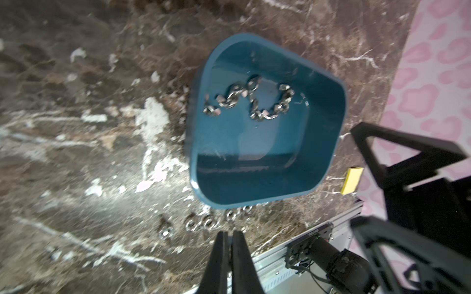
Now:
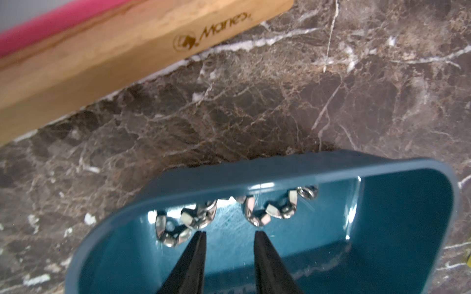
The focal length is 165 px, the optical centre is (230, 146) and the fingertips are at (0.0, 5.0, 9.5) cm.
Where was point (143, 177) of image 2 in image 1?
[200, 60]
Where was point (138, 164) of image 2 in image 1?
[199, 48]
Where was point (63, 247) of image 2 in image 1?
[127, 94]
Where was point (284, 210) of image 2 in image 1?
[271, 113]
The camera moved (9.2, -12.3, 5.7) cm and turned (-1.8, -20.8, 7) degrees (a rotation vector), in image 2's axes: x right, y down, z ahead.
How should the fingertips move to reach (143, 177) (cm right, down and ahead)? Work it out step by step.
Match in image 1: (200, 60)
Lens distortion: small
Corrected for the turn = (200, 60) rotated by (1.8, 20.8, -7) degrees = (250, 55)
Parallax in y = 55 − 177 = -122 px
Pixels from centre = 55 − 146 = -91 px
Depth = (focal length × move down − pixels from centre × move ahead) ÷ parallax = (165 × (-12.3) − (-91) × 5.7) ÷ (-122) = (-2029.5 − (-518.7)) ÷ (-122) = -1510.8 ÷ (-122) = 12.4 cm
Right of the camera = (x − centre x) × depth ÷ focal length = (143 − 230) × 12.4 ÷ 165 = -6.5 cm
Down from the camera = (y − centre y) × depth ÷ focal length = (177 − 146) × 12.4 ÷ 165 = 2.3 cm
Offset = (right, down, depth) − fingertips = (-6.5, 2.3, 12.4) − (0.0, 5.0, 9.5) = (-6.5, -2.7, 2.9) cm
Is that point where the fingertips would close? no
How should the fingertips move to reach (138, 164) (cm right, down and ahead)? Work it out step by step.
Match in image 1: (199, 48)
Lens distortion: small
Corrected for the turn = (199, 48) rotated by (1.8, 20.8, -7) degrees = (247, 43)
Parallax in y = 43 − 164 = -121 px
Pixels from centre = 43 − 146 = -103 px
Depth = (focal length × move down − pixels from centre × move ahead) ÷ parallax = (165 × (-12.3) − (-103) × 5.7) ÷ (-121) = (-2029.5 − (-587.1)) ÷ (-121) = -1442.4 ÷ (-121) = 11.9 cm
Right of the camera = (x − centre x) × depth ÷ focal length = (138 − 230) × 11.9 ÷ 165 = -6.6 cm
Down from the camera = (y − centre y) × depth ÷ focal length = (164 − 146) × 11.9 ÷ 165 = 1.3 cm
Offset = (right, down, depth) − fingertips = (-6.6, 1.3, 11.9) − (0.0, 5.0, 9.5) = (-6.6, -3.7, 2.4) cm
Is that point where the fingertips would close? no
